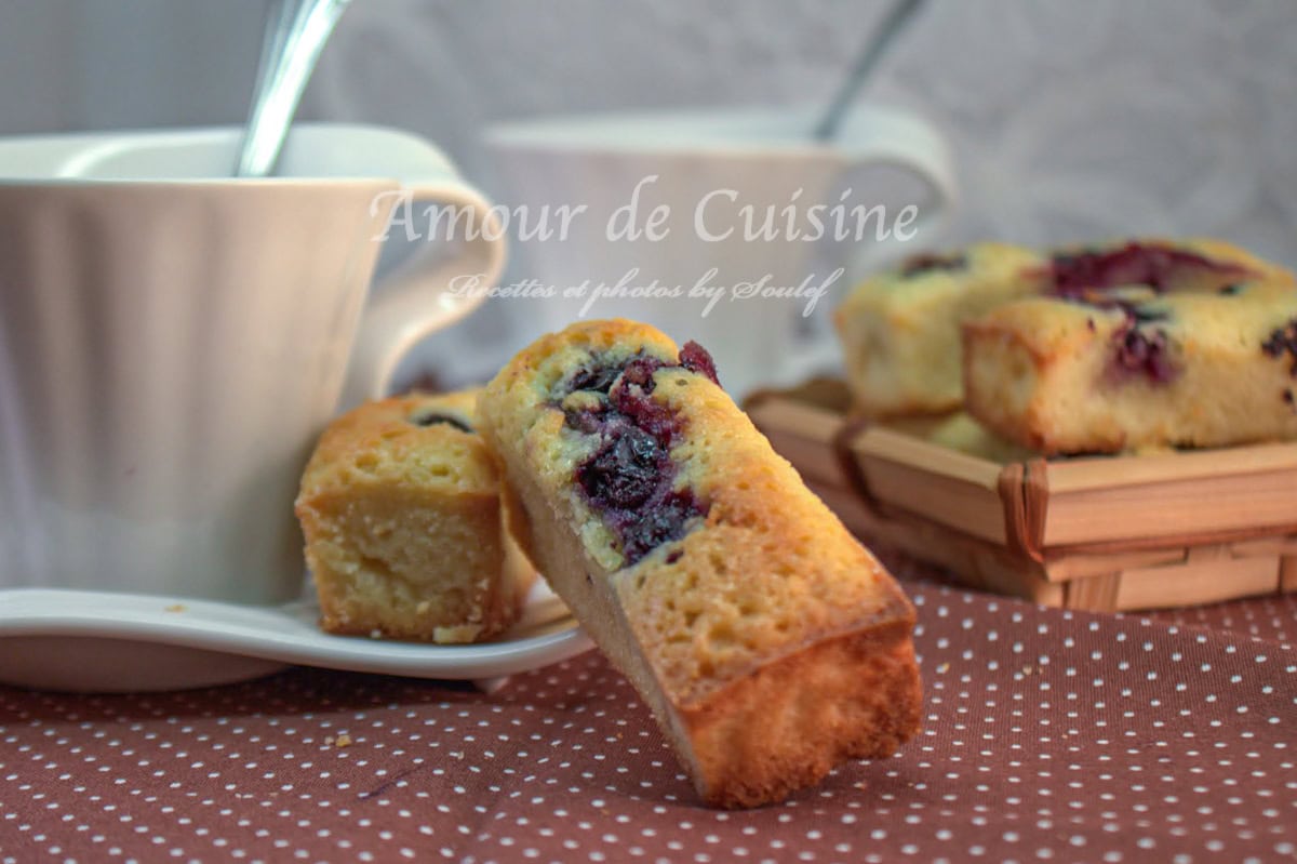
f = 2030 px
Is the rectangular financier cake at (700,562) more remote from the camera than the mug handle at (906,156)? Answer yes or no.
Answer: No
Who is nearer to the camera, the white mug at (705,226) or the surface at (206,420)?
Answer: The surface at (206,420)
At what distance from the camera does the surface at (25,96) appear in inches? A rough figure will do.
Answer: 20 inches
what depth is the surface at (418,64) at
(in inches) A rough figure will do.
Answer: 24 inches
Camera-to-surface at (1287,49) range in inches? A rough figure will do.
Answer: 24 inches
